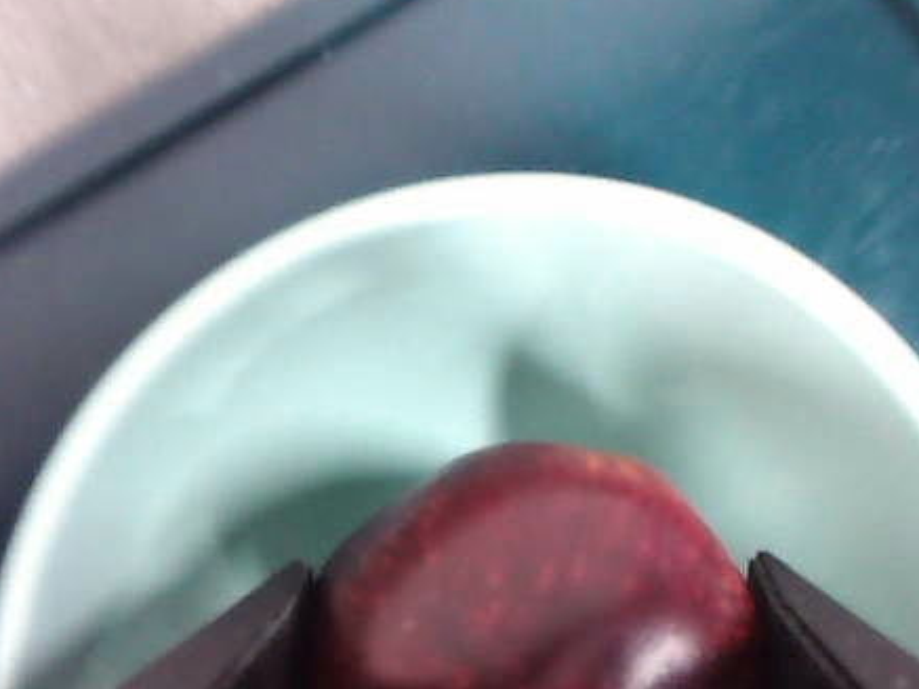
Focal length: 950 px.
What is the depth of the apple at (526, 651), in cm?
10.7
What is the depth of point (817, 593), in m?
0.109
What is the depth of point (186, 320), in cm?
11.5
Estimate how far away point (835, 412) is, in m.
0.131
